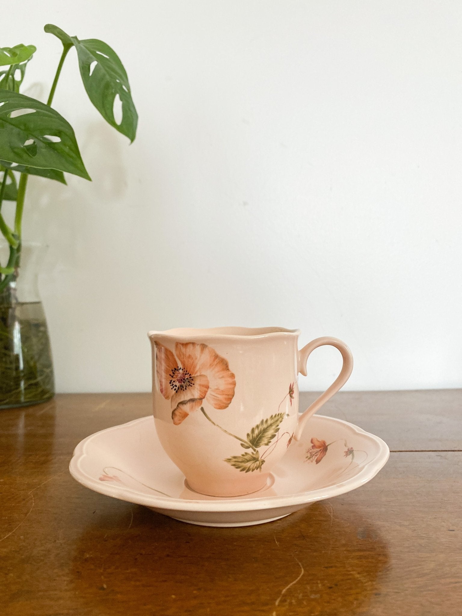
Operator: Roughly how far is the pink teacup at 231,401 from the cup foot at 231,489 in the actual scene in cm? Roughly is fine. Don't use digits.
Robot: four centimetres
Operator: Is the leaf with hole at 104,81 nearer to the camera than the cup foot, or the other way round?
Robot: the cup foot
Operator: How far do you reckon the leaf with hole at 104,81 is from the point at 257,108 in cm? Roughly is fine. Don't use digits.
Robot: fourteen centimetres
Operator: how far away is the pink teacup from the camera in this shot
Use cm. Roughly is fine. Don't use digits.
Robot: twenty-seven centimetres
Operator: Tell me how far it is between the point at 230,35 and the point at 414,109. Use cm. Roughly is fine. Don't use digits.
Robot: seventeen centimetres
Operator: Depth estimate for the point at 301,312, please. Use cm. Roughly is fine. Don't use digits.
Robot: fifty-three centimetres
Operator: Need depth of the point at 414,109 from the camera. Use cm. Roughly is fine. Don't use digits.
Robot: fifty-two centimetres
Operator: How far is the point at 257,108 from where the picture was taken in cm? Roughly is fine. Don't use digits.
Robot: fifty-two centimetres
